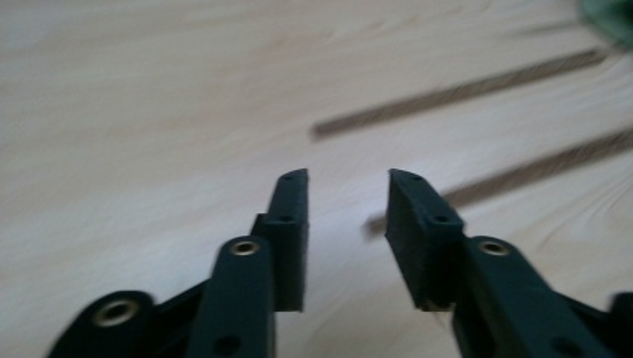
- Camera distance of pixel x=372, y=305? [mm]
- Roughly 150 mm
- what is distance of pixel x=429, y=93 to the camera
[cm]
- Roughly 23.5 cm
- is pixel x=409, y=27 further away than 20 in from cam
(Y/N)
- N
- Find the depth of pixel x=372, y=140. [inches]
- Roughly 8.1 in
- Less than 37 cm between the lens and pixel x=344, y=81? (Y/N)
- Y
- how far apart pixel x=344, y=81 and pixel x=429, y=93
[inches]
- Roughly 2.5 in
